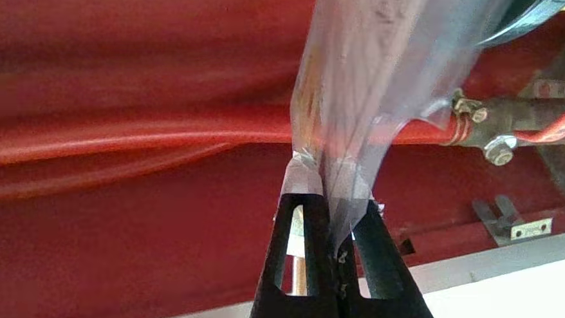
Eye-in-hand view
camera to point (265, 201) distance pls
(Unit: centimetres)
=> 31.2 centimetres
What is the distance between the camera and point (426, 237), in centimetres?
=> 32.4 centimetres
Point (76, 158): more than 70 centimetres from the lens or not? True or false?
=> false
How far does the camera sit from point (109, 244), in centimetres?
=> 26.9 centimetres
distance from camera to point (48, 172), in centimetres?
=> 28.1 centimetres
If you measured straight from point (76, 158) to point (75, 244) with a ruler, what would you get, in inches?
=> 2.3 inches
